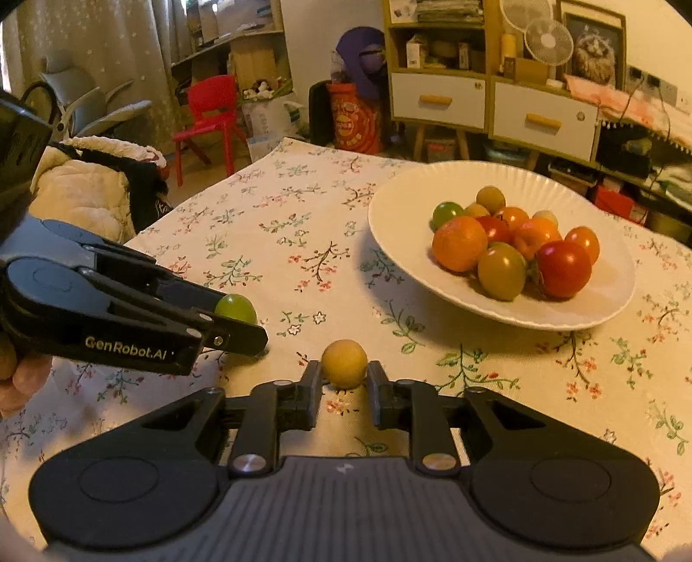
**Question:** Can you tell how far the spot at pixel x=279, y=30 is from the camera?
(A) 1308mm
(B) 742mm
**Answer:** A

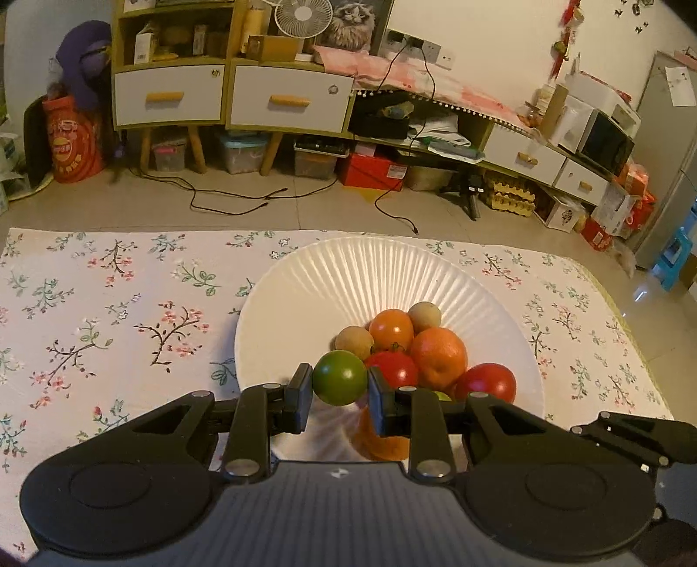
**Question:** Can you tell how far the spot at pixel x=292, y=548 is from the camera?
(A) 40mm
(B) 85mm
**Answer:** A

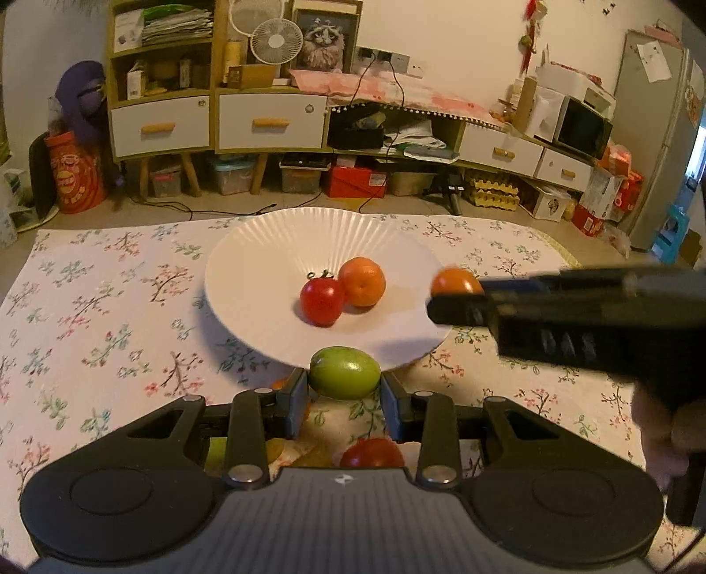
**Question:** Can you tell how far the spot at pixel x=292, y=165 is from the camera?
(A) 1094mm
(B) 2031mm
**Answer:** A

